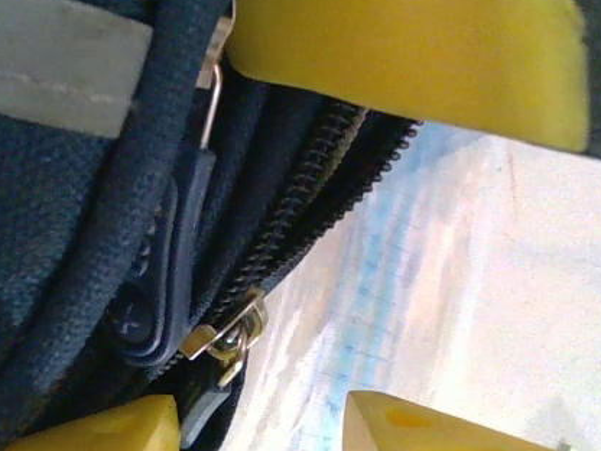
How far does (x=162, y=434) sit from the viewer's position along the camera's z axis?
0.276 feet

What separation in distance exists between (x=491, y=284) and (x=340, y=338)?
8.1cm

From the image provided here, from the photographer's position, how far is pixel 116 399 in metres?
0.08

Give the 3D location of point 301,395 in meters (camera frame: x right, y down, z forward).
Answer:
(0.000, 0.055, 0.186)

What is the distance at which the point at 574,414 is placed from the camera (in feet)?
0.89

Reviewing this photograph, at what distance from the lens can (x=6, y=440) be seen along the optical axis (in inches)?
2.29

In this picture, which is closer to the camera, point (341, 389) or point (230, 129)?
point (230, 129)

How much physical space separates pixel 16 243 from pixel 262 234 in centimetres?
3.2

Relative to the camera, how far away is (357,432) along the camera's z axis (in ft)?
0.28

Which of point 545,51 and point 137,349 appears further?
point 137,349

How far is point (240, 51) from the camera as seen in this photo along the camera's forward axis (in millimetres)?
62

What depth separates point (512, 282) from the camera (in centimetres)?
25.0

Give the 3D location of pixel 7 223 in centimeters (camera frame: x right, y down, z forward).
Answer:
(-2.6, 0.0, 4.8)

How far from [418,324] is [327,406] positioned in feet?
0.16

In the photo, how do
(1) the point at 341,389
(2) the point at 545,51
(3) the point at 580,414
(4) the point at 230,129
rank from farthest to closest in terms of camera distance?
(3) the point at 580,414
(1) the point at 341,389
(4) the point at 230,129
(2) the point at 545,51

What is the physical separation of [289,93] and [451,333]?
0.594 feet

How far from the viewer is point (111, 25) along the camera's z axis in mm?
46

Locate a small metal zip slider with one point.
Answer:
[226, 347]
